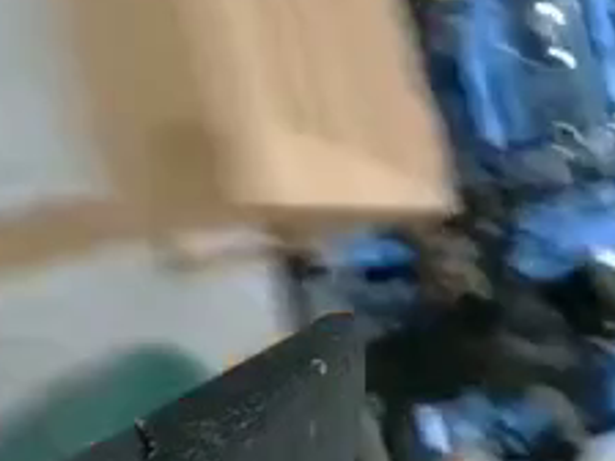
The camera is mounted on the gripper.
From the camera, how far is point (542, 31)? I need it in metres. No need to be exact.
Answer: 3.73 metres
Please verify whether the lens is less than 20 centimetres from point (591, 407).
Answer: No
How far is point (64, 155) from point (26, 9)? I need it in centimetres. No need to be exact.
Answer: 8 centimetres
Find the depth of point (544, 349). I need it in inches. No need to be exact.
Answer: 23 inches
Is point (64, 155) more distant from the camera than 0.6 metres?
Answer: No
